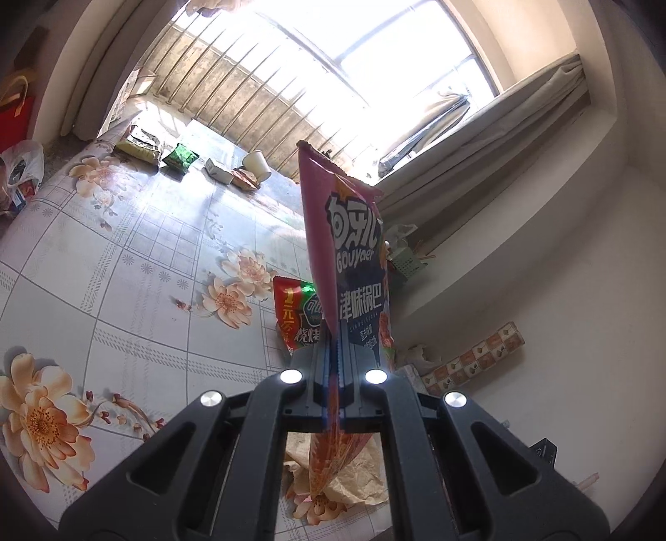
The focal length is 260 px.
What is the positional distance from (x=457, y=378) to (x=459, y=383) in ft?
0.15

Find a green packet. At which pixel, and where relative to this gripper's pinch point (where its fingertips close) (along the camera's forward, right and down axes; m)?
(180, 157), offset (0.245, -0.281, -0.230)

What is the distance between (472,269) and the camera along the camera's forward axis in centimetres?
126.3

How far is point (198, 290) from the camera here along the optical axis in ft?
0.93

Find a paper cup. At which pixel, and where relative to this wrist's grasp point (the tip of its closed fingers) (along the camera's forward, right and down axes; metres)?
[258, 165], offset (0.573, -0.227, -0.333)

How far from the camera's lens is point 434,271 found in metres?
1.43

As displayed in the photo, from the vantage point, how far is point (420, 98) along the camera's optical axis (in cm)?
196.9

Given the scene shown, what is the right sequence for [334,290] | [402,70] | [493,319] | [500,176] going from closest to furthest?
[334,290] → [500,176] → [493,319] → [402,70]

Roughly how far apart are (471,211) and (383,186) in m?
0.60

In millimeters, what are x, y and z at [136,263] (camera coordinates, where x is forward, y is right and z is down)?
(226, -224, -1)

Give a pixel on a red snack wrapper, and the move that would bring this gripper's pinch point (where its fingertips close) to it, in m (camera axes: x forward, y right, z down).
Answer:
[298,316], offset (0.210, -0.049, 0.036)

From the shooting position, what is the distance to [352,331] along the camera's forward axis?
0.12 meters

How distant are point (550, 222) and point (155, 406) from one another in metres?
1.84

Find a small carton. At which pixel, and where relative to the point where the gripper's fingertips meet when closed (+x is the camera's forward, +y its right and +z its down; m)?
[219,171], offset (0.351, -0.246, -0.234)

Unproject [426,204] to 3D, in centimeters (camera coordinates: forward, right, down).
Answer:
(136.2, 51.9, -34.1)

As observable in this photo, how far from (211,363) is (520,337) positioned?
161.2 cm

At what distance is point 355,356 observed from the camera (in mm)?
95

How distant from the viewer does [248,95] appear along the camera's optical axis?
5.364 feet

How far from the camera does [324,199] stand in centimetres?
11.4

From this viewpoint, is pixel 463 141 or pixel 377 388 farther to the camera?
pixel 463 141

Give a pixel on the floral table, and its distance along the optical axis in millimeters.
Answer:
(125,258), 216 millimeters

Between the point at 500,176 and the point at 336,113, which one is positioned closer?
the point at 500,176
